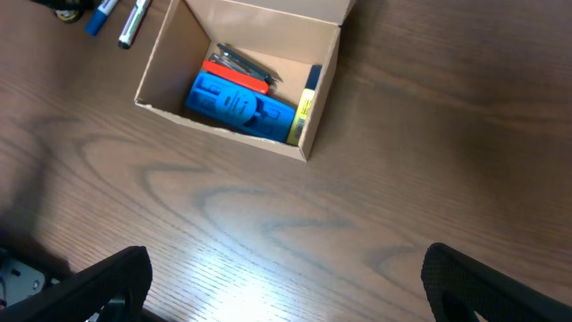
Q1. Which side should the gripper move toward to decrease its distance from the red highlighter near (231, 75)?
[a] left
[b] right
A1. a

Q2. On which side of the blue whiteboard duster near (219, 98) does the gripper appear in the picture, right or left?
[a] left
[b] right
A2. b

Q3. If the fingertips moved straight toward the box near (282, 31) and could travel 0.14 m, would they fall short of it?
[a] Yes
[b] No
A3. a

Q4. In this photo, which way must the blue whiteboard duster near (219, 98) travel vertically to reach the box near (282, 31): up or down?
[a] up
[b] down
A4. a

